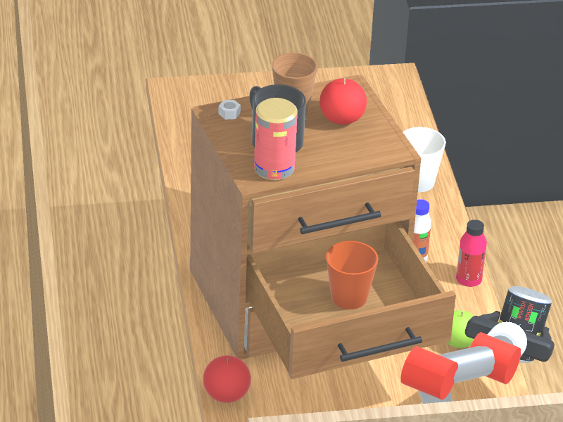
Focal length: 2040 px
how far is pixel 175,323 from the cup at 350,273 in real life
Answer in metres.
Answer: approx. 1.49 m
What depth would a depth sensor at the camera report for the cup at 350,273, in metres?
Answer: approx. 3.42 m
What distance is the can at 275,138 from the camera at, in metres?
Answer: approx. 3.22 m
